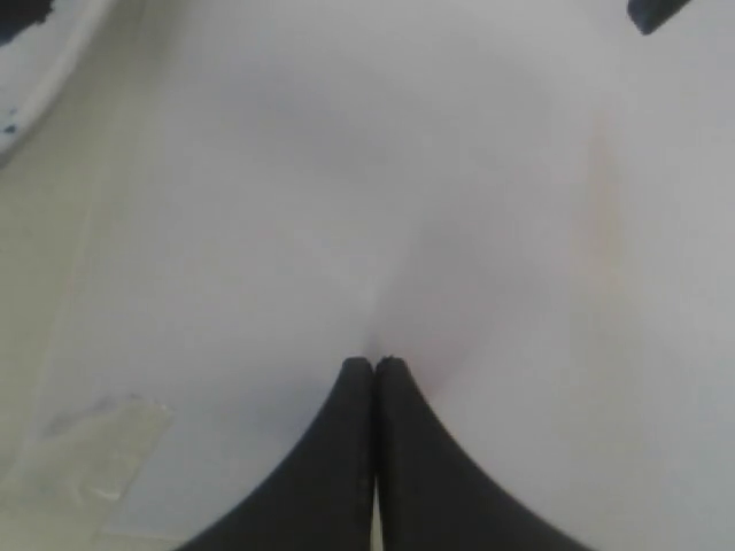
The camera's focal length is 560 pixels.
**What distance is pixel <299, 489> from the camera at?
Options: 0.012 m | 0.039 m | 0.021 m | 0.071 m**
0.071 m

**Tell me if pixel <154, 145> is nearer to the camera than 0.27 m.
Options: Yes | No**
Yes

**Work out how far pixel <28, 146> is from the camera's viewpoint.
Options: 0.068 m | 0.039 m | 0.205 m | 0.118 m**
0.118 m

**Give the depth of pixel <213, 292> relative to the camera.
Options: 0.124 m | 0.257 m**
0.124 m

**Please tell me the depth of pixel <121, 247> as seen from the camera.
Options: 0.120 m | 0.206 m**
0.120 m

